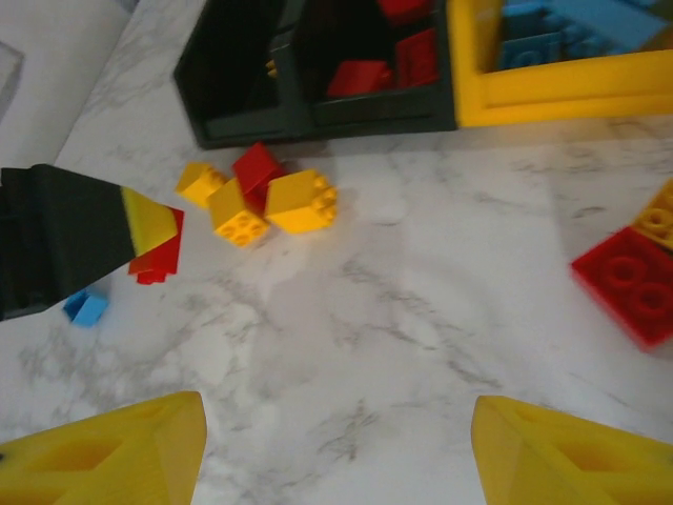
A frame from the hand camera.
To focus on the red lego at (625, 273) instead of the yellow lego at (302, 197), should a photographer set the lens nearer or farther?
nearer
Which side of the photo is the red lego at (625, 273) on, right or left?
right
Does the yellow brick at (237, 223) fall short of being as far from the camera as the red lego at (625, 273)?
no
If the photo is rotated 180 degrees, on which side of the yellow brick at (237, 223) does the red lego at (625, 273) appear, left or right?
left
